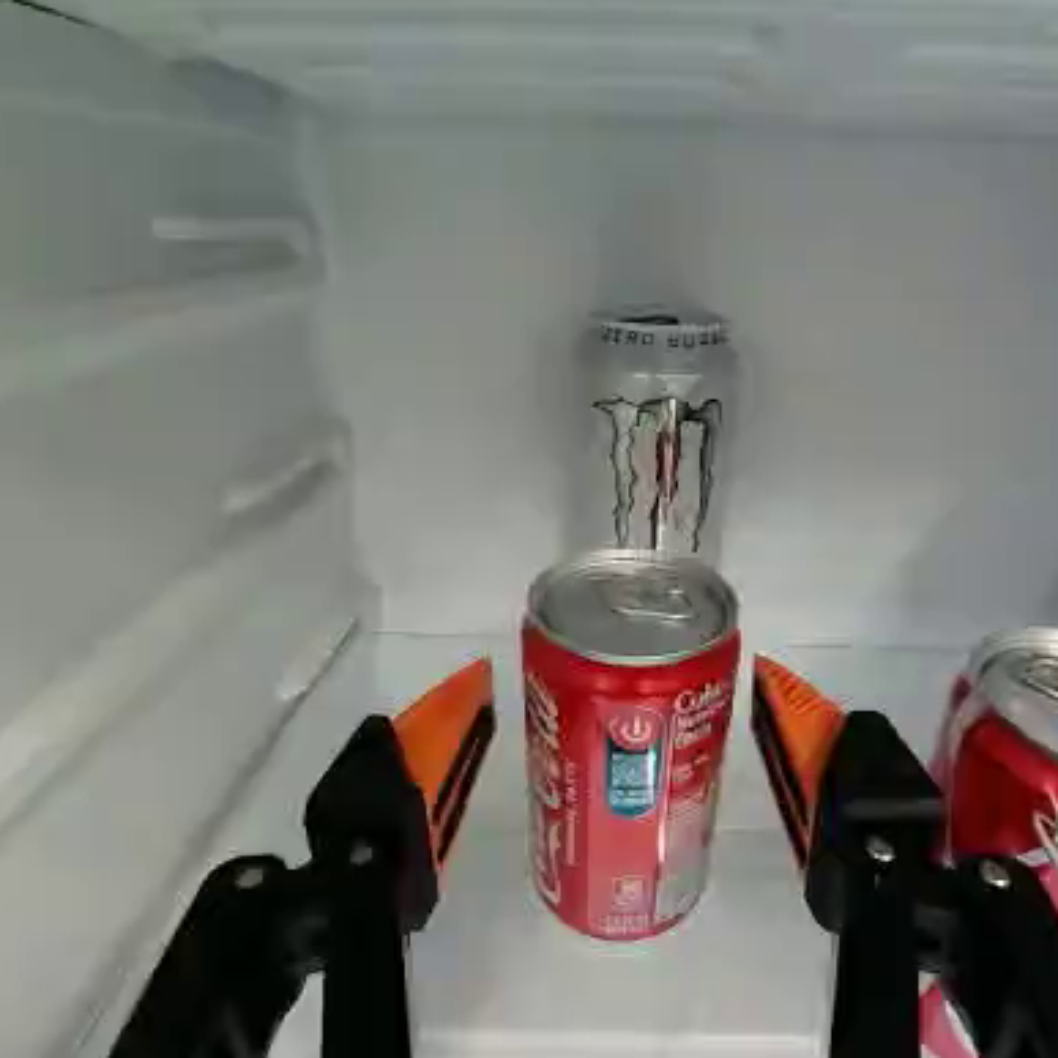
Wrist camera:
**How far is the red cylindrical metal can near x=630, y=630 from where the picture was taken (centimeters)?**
I'd say 15.6 cm.

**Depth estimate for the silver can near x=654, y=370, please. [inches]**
9.1 in.

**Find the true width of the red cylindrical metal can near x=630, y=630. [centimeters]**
About 4.9 cm.

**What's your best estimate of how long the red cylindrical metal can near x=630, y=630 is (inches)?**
My estimate is 4.3 in.

